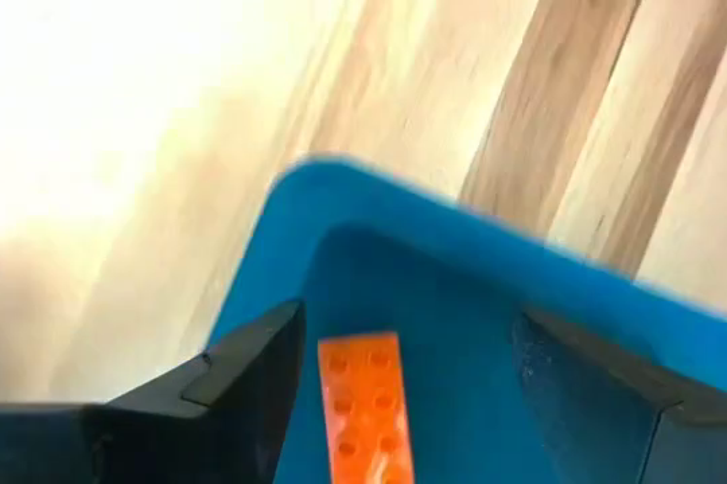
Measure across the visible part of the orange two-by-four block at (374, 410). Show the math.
Physical size ≈ 3.0 cm
Edges: (324, 415), (405, 407)
Apparent size = √((405 - 324)² + (415 - 407)²) = 81 px
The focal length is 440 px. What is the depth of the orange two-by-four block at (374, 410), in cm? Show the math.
Distance from the camera = focal length · physical size / apparent size = 440 · 3.0 / 81 = 16.3 cm
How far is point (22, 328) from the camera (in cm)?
19.1
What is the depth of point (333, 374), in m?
0.16
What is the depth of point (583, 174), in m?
0.20
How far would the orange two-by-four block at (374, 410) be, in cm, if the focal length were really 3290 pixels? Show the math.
Distance from the camera = focal length · physical size / apparent size = 3290 · 3.0 / 81 = 121.9 cm
